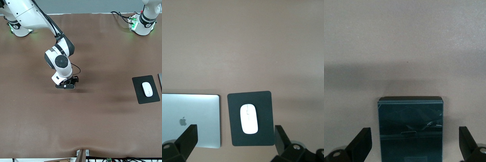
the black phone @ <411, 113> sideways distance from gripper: 0.4 cm to the left
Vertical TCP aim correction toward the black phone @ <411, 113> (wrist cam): Up
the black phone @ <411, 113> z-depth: 15.9 cm
